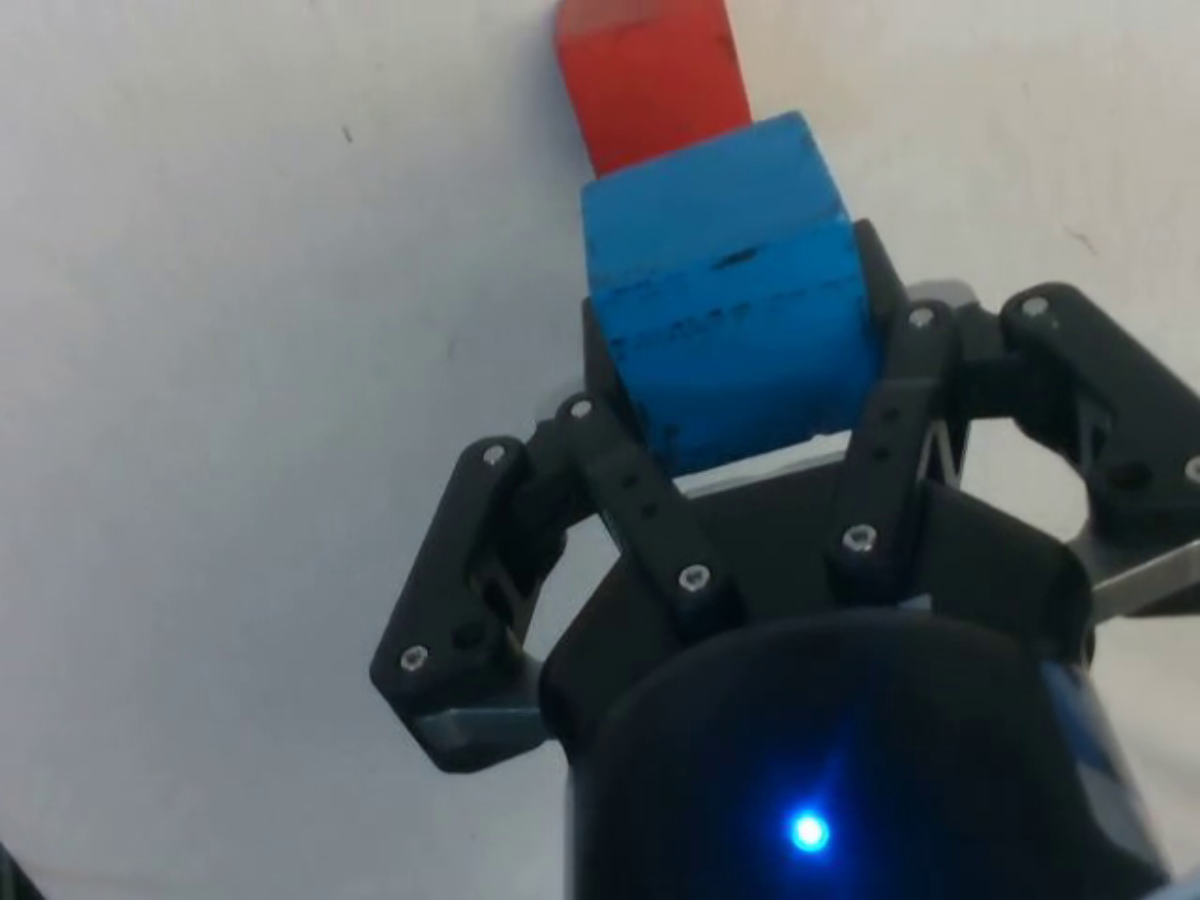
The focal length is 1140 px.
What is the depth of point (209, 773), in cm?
56.3
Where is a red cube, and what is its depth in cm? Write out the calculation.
Location: (651, 75)
Endpoints: (569, 91), (733, 44)
Size in pixels = sqrt((733 - 569)^2 + (91 - 44)^2) = 171 px
Actual size: about 4.7 cm
Distance from the camera = focal length * actual size / size in pixels = 1140 * 4.7 / 171 = 31.3 cm
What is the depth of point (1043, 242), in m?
0.406
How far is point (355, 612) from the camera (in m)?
0.503
